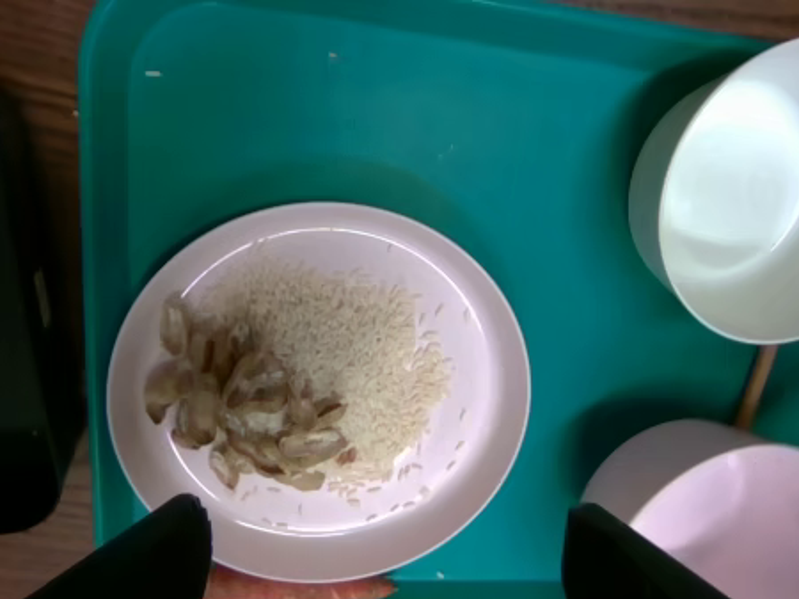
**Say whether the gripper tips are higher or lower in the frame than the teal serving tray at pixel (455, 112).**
Lower

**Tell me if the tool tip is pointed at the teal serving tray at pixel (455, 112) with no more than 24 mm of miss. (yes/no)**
No

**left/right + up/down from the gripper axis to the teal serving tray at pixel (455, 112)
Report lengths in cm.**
Right by 2.8 cm, up by 4.4 cm

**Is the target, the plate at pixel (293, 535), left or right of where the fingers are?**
Left

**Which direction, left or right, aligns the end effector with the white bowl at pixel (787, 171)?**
Right

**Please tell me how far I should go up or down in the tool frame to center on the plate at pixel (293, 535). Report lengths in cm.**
Down by 15.4 cm

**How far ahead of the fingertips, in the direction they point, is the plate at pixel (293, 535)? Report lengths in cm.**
Approximately 14.3 cm

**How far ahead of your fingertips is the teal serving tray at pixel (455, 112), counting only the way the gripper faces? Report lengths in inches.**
Approximately 7.3 in

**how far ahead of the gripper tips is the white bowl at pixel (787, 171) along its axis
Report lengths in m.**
Approximately 0.197 m

